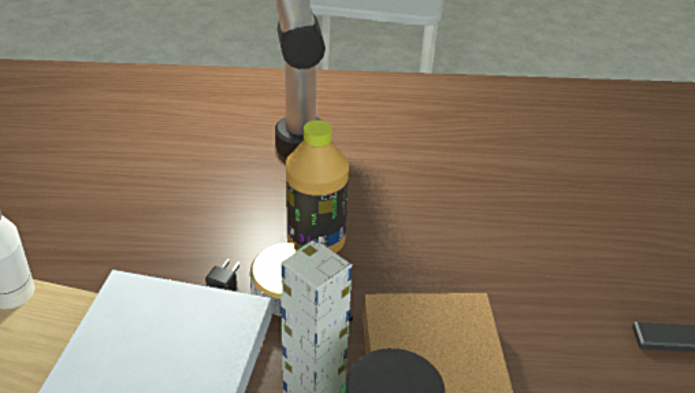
Using depth, how far is the box at pixel [448, 345] from point [182, 373]? Use millimetres. Just the number.
256
Using depth, how far is point [625, 217] from point [58, 234]? Use millimetres. Just the number.
692
Using depth, how far is point [319, 174] from point [125, 277]? Use millimetres. Just the number.
234
Using depth, how far is point [7, 295] from point [506, 226]? Use millimetres. Just the number.
576
So how far away from us is the box at pixel [448, 345] in this picture? Use millimetres. Just the number.
763
Work out how far point [7, 295] is from the camera's viewpoint. Use millimetres. Just the number.
810
Checking: how far is point [58, 234] from my camera right now? Use millimetres. Just the number.
916
Check whether point [625, 217] lies at a greater depth than point [319, 174]. (yes/no)
Yes.
